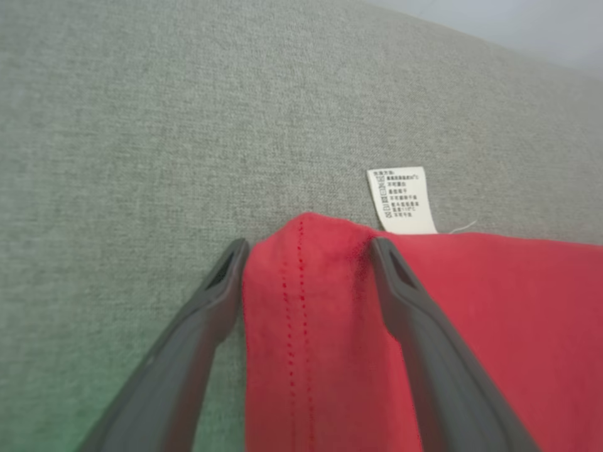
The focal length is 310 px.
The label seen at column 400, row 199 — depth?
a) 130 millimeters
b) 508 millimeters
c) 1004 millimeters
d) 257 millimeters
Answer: a
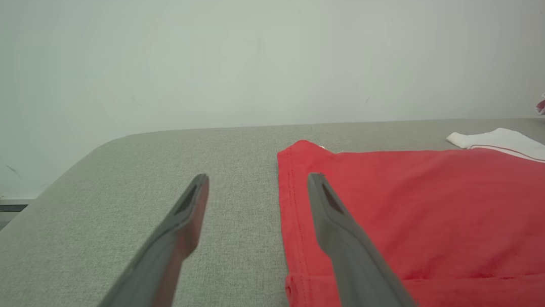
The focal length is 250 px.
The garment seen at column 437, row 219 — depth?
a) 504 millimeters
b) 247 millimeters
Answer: b
